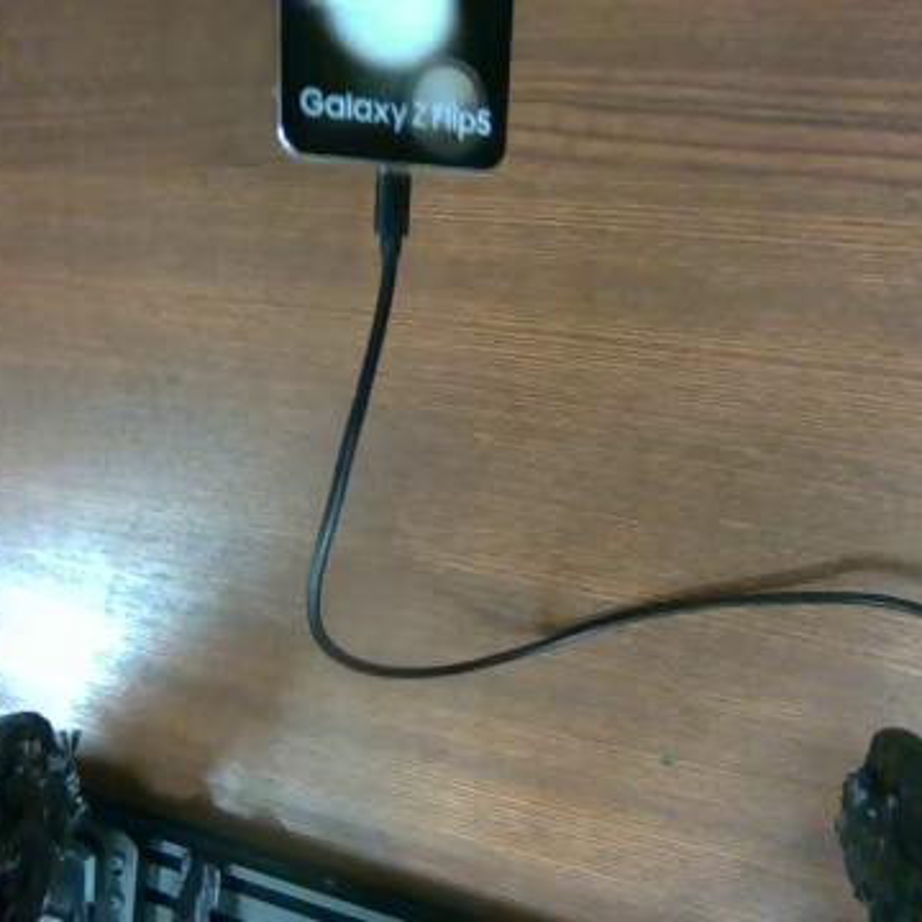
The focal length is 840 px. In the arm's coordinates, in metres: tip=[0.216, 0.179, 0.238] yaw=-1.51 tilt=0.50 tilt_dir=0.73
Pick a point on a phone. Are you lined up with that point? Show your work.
Phone: at (390, 62)
Spot straight below the gripper: (670, 526)
Offset right in the picture ≈ -0.072 m
Offset up in the picture ≈ 0.145 m
Picture right, in the arm's axes = (cos(yaw), sin(yaw)) = (cos(-1.51), sin(-1.51)) = (0.061, -0.998)
Picture up, in the arm's axes = (-sin(yaw), cos(yaw)) = (0.998, 0.061)
Move = offset right × picture right + offset up × picture up = -0.072 × (0.061, -0.998) + 0.145 × (0.998, 0.061) = (0.140, 0.081) m
Goal = tip + move = (0.216, 0.179) + (0.140, 0.081) = (0.356, 0.260) m
Distance to move = √(0.140² + 0.081²) = 0.162 m
Lined up (within 0.02 m)? 0.162 ≥ 0.02, so no
